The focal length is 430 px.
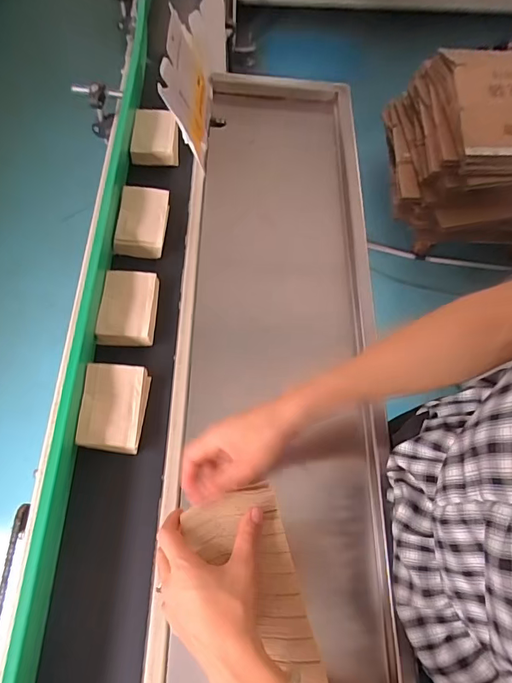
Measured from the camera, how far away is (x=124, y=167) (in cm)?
69.9

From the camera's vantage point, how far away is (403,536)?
1.237 ft

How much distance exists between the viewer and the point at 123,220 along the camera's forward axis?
63.5cm

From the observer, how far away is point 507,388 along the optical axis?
27.1 centimetres

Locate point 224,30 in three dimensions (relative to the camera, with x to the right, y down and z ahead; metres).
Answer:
(-0.070, -0.621, 0.945)

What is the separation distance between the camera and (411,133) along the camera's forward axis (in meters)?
1.80

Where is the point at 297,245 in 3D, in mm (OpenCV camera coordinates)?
(102, -239, 1145)

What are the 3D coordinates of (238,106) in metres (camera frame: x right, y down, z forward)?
(-0.037, -0.440, 0.872)

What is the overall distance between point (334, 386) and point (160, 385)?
0.823 feet

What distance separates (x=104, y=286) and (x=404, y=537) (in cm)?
47.4

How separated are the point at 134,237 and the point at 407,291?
143.1cm

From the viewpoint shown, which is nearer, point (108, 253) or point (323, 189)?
point (108, 253)

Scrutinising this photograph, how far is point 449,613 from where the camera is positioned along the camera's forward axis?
340 mm

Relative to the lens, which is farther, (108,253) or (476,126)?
(476,126)

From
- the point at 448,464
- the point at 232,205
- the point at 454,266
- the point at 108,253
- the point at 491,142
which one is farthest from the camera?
the point at 454,266

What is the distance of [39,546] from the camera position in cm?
43.8

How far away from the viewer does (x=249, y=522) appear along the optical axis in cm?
38.9

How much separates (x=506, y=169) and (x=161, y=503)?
157.0cm

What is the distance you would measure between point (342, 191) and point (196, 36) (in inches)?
17.47

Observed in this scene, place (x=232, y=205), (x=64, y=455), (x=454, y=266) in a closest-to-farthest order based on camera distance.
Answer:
(x=64, y=455) → (x=232, y=205) → (x=454, y=266)

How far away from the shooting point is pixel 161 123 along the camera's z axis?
0.74 m

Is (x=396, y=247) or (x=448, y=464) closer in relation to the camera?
(x=448, y=464)

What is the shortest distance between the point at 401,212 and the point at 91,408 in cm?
150.8
